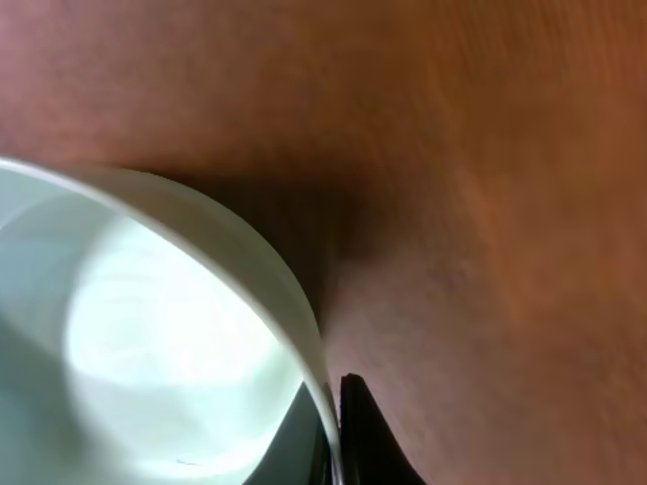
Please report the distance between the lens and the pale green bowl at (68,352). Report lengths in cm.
Maybe 12.3 centimetres.

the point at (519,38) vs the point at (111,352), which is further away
I think the point at (111,352).

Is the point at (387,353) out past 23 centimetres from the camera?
no

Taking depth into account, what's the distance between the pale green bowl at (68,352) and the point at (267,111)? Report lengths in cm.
I get 8.7 centimetres.

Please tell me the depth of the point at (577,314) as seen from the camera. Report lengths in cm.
I'd say 11.5 centimetres.

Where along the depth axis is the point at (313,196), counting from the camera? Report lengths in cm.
Somewhere near 10.5 centimetres.

